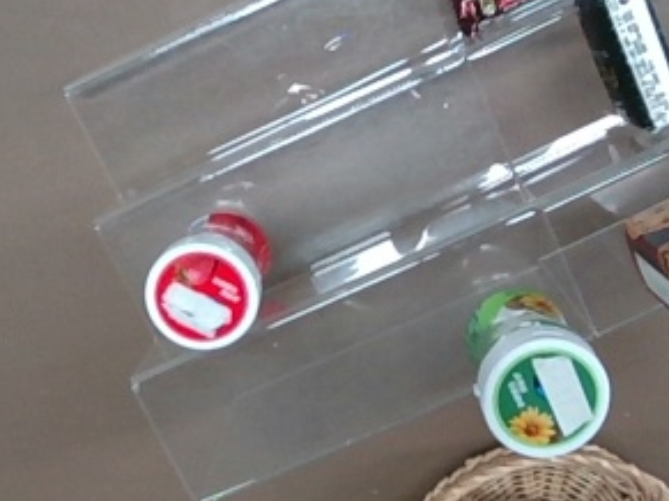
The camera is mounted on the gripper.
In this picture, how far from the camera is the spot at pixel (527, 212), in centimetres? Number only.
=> 48.1
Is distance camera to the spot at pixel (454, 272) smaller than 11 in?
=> Nope.
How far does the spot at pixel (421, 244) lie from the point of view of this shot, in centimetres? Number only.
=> 49.6
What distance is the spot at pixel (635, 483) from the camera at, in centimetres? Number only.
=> 57.2
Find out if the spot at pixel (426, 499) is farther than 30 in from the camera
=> Nope.
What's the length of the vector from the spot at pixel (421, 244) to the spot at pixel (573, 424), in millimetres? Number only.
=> 155
